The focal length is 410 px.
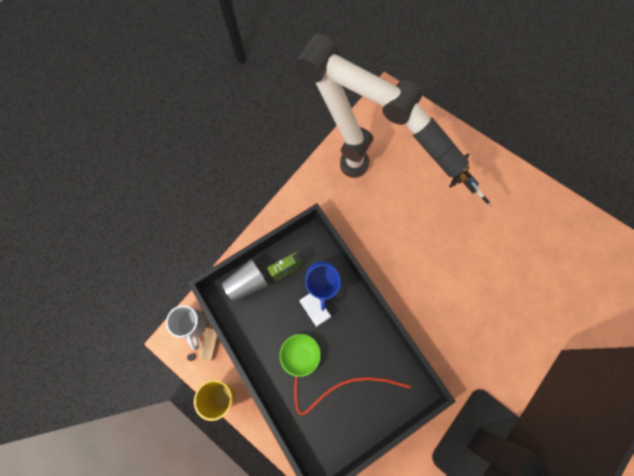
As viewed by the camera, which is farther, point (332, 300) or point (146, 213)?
point (146, 213)

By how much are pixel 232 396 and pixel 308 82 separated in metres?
1.69

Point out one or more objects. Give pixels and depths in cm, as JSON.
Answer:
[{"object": "bowl", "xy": [299, 355], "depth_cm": 105.7}, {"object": "box", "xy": [285, 266], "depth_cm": 105.7}, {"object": "mug", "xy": [185, 323], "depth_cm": 109.7}]

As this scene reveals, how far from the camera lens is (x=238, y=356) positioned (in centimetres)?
103.8

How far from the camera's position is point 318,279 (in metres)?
1.07

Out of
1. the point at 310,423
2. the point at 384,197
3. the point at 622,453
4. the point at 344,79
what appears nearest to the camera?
the point at 622,453

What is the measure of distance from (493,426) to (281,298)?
616 millimetres

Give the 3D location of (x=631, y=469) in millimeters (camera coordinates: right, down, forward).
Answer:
(753, 554, 981)

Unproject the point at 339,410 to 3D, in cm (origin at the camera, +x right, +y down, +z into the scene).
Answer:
(5.6, 43.2, 102.9)

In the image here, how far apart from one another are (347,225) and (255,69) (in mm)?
1392

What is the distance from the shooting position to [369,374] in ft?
3.45

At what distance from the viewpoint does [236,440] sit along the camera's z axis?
1.67m

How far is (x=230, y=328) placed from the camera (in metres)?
1.09

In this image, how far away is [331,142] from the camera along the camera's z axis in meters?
1.25

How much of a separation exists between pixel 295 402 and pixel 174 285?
1040 mm

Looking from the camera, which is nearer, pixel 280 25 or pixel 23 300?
pixel 23 300

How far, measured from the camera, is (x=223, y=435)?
66.13 inches

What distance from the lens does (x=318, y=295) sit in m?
1.01
